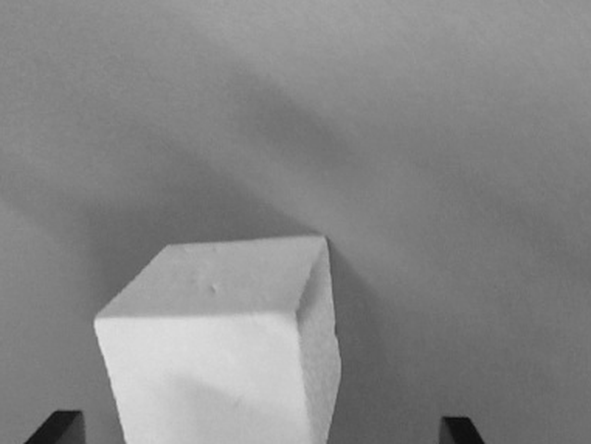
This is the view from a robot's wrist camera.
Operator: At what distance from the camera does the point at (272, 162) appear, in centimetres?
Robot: Roughly 21.6 cm from the viewpoint.
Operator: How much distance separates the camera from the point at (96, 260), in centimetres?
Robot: That's 24.2 cm.
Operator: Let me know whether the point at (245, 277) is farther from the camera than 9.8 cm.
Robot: Yep
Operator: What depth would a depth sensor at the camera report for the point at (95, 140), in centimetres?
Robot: Its depth is about 22.4 cm.
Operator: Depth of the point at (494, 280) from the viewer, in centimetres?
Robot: 21.7 cm.
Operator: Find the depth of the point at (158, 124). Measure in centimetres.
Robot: Estimated at 21.7 cm.
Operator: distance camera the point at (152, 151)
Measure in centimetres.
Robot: Around 22.1 cm.
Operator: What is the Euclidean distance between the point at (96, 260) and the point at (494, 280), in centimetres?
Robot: About 15.4 cm apart.
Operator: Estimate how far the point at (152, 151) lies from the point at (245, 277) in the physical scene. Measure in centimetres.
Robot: Estimated: 6.2 cm.
